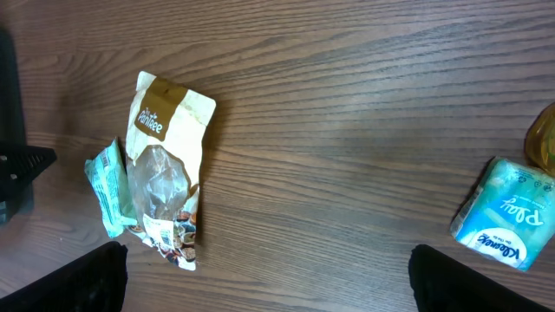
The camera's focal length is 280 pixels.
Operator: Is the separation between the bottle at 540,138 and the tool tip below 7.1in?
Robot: No
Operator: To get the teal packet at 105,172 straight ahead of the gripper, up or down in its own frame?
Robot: It's down in the gripper's frame.
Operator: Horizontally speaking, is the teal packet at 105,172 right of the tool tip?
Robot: No
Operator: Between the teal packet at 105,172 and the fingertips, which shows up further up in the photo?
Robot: The teal packet at 105,172 is further up in the photo.
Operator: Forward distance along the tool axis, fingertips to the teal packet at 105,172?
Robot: Something like 268mm.
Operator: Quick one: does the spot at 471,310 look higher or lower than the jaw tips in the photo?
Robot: The spot at 471,310 is lower in the photo.
